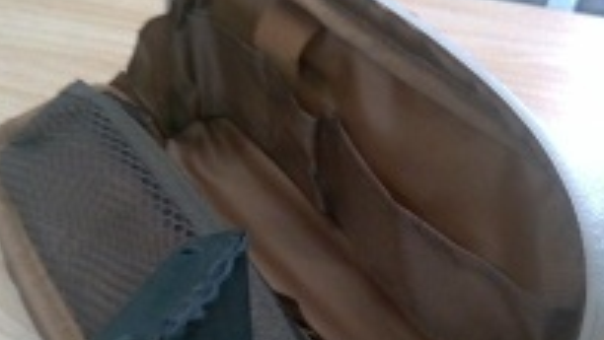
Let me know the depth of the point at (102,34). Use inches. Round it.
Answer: It's about 16 in away.
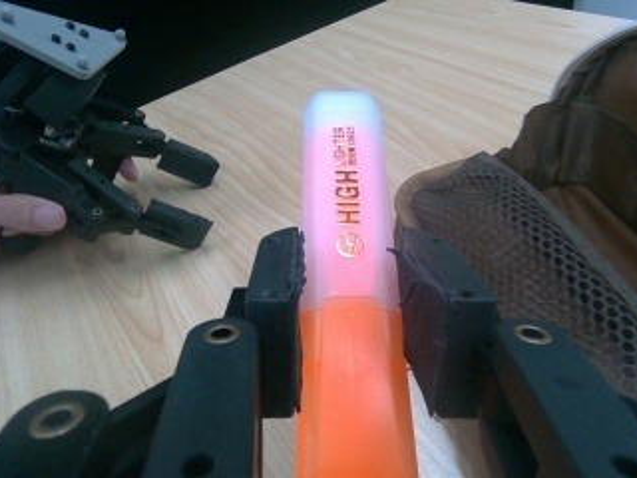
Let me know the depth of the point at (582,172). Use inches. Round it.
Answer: It's about 9 in away.
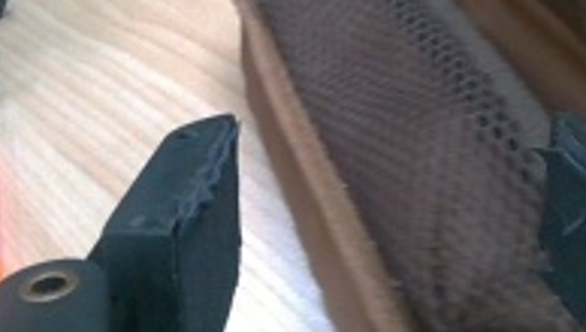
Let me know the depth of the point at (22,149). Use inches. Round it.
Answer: It's about 11 in away.
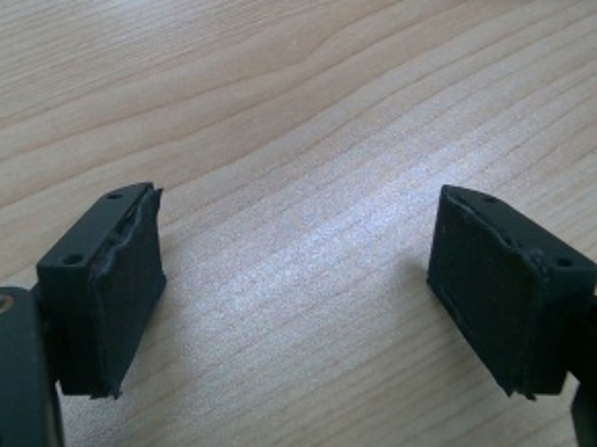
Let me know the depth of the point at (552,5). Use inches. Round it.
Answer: It's about 6 in away.
